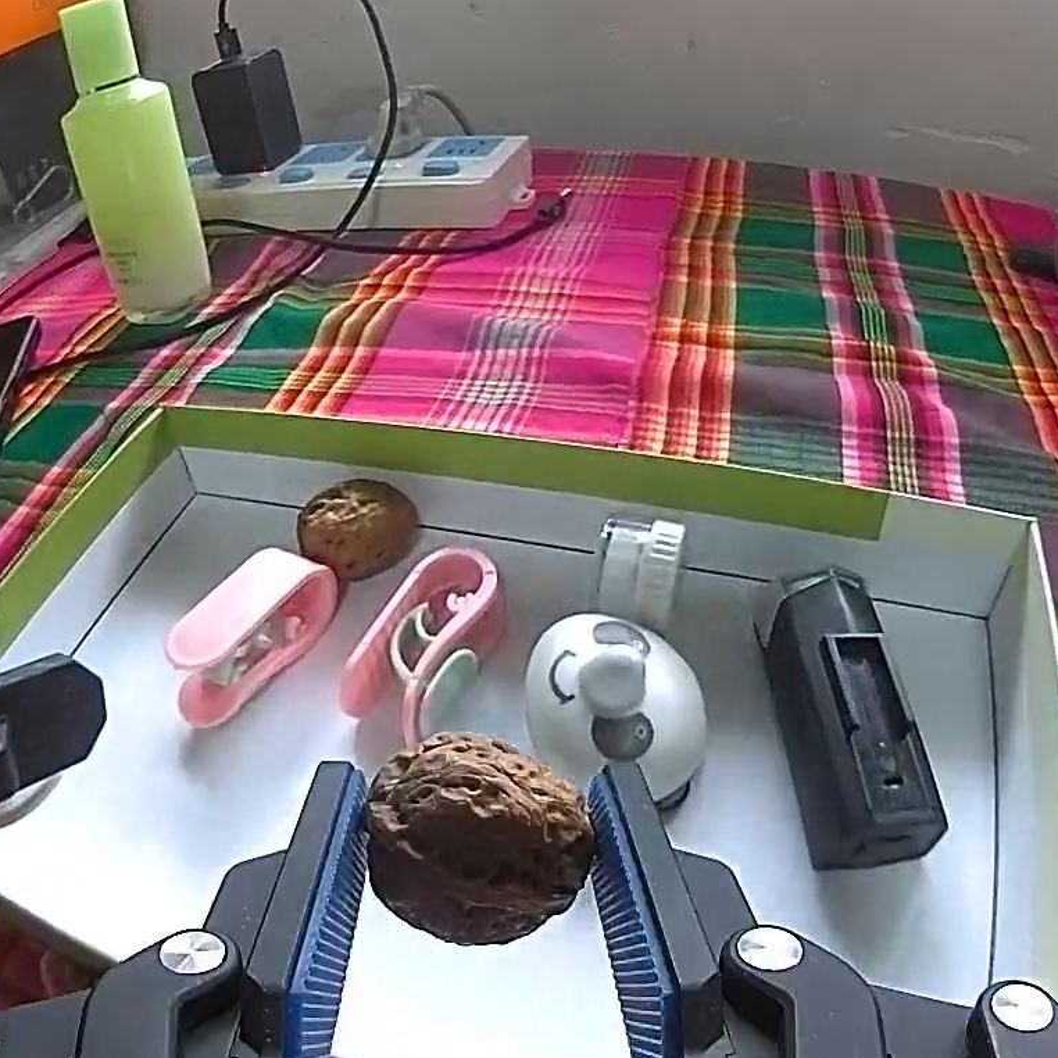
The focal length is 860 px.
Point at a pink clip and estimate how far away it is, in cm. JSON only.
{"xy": [253, 635], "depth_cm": 19.0}
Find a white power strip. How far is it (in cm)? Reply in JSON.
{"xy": [376, 177], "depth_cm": 38.9}
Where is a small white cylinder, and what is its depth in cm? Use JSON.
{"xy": [644, 556], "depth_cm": 18.4}
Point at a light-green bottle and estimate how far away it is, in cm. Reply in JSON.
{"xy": [135, 164], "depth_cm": 31.2}
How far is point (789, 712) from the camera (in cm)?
17.3
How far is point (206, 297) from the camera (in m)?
0.374
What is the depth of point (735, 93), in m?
0.468
